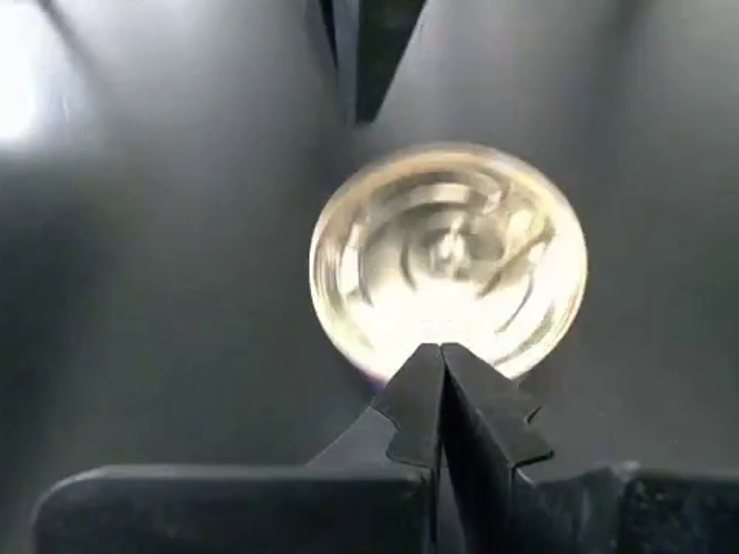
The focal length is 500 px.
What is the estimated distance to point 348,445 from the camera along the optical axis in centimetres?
6.3

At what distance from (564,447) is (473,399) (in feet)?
0.060

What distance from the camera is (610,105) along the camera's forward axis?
23.4 centimetres

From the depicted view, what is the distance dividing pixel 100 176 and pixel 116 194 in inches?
0.66

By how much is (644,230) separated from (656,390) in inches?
2.68

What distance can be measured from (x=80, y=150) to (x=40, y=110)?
0.044 meters

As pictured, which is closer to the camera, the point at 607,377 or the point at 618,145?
the point at 607,377

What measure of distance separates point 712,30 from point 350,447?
0.993ft

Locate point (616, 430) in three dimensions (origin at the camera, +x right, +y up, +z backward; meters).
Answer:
(0.086, -0.053, -0.168)

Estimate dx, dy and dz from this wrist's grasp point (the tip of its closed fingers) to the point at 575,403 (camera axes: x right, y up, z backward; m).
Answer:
(0.057, -0.025, -0.065)

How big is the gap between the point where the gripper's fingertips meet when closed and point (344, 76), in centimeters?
11.0

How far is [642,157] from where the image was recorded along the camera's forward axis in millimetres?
218

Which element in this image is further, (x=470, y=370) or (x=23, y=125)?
(x=23, y=125)

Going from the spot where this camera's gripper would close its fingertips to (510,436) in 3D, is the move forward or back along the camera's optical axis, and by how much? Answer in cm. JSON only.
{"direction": "back", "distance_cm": 4.4}

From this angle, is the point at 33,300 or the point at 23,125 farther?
the point at 23,125

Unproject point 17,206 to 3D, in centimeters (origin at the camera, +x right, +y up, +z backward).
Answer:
(-17.0, 3.4, -25.0)

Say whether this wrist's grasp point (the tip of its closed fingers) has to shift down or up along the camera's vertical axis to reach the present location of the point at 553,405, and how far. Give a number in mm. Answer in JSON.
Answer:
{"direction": "down", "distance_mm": 26}

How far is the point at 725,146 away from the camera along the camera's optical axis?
215 mm

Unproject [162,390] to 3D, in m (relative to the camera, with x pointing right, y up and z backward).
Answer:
(-0.079, -0.044, -0.196)

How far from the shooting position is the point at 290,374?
0.192 metres

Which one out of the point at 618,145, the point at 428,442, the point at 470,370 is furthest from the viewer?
the point at 618,145

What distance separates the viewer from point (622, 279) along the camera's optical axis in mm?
193

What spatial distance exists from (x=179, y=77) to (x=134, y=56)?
38 mm

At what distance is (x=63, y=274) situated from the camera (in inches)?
8.95

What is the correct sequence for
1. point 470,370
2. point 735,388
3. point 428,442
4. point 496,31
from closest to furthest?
1. point 428,442
2. point 470,370
3. point 735,388
4. point 496,31

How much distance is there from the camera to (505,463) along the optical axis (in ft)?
0.201

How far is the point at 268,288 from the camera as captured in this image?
0.210 metres
